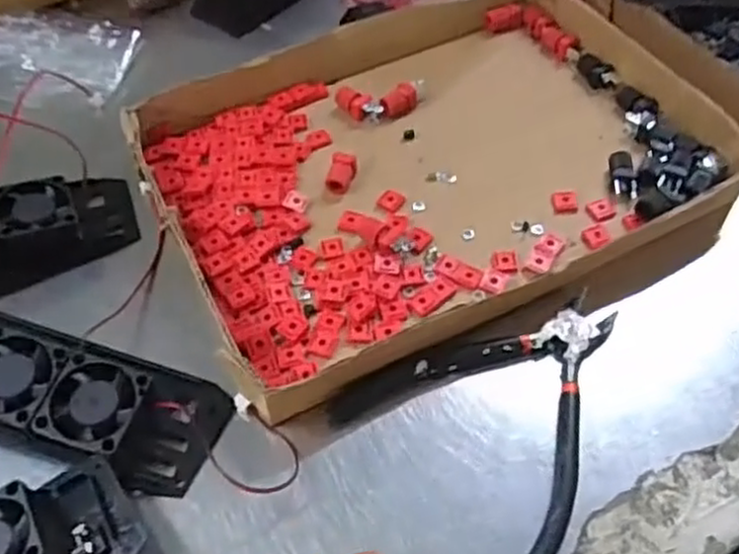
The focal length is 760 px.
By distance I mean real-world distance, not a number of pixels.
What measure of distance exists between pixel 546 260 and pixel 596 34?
18.8 cm

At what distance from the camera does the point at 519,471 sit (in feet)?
1.130

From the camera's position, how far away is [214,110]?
0.489 m

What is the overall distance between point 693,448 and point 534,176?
0.183 metres

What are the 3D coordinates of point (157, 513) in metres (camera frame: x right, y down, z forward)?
(-0.094, 0.105, 0.343)

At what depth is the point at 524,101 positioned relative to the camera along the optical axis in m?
0.496

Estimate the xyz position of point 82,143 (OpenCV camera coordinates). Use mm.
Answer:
(-192, -90, 514)

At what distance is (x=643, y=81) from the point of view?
47.6 centimetres

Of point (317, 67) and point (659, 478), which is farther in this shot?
point (317, 67)

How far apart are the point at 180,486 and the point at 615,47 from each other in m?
0.376

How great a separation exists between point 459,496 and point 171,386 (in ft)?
0.482

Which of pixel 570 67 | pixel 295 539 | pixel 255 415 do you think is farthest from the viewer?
pixel 570 67

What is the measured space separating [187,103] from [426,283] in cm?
19.9

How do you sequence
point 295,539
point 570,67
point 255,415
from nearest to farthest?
point 295,539 → point 255,415 → point 570,67

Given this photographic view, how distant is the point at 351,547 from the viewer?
32.9 cm

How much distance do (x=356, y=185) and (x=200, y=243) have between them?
0.099 metres

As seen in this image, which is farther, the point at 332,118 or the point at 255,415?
the point at 332,118

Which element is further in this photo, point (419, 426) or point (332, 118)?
point (332, 118)

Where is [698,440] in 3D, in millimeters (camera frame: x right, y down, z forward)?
(154, 77, 350)

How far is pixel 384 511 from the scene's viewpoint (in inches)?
13.31

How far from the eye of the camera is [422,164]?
0.463m

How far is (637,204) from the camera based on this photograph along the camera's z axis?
41.7cm

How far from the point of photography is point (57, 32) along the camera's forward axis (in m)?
0.550
